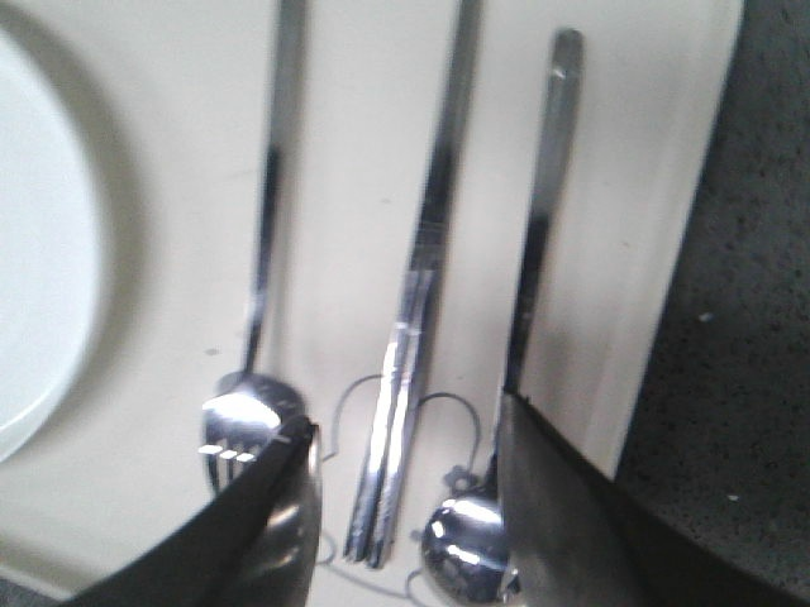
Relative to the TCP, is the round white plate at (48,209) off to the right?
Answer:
No.
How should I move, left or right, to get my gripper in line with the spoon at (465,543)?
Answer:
Right, no doubt.
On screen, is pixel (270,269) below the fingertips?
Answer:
No.
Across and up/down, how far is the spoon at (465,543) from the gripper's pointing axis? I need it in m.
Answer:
Go 0.017 m to the right and 0.077 m down.
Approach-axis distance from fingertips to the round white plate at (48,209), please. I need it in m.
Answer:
I'd say 0.116 m.
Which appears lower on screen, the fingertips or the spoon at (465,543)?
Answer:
The spoon at (465,543) is lower in the picture.
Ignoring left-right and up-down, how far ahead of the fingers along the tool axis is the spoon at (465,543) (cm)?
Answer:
Approx. 6.2 cm.
